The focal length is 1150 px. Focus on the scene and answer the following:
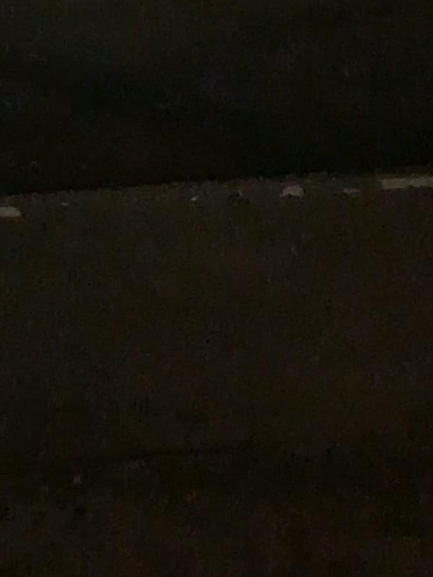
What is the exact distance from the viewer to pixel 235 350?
231cm

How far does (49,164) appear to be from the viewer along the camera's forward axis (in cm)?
331

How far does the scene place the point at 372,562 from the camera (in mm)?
1860

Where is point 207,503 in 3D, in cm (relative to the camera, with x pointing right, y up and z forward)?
(-2, -36, 197)

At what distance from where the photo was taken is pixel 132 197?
9.24ft

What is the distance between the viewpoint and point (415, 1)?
14.4ft

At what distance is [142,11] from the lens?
4.33 meters

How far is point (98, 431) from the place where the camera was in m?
2.11

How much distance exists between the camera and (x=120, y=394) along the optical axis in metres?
2.20

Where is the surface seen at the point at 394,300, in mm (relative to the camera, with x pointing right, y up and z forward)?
(366, -24, 2441)

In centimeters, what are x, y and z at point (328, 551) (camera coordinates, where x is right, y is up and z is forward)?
(17, -41, 188)

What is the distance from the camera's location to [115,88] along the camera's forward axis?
12.4ft
